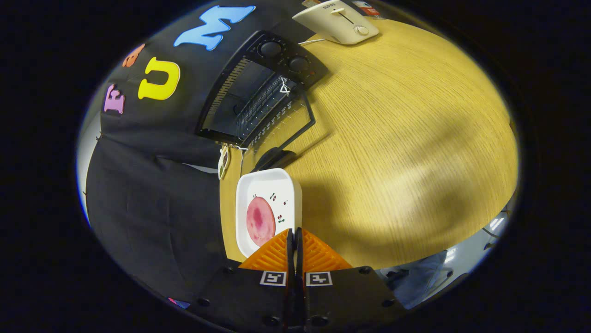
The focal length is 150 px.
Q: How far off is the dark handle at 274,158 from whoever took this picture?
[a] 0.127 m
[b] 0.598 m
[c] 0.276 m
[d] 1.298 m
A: c
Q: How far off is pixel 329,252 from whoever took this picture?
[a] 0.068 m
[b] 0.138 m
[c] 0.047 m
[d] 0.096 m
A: d
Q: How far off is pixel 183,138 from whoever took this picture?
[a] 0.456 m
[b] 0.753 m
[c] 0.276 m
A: b
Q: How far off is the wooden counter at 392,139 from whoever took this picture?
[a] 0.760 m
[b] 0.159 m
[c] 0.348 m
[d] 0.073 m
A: b
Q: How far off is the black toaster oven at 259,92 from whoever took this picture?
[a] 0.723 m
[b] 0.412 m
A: b
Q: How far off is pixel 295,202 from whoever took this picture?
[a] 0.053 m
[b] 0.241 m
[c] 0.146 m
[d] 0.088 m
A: c
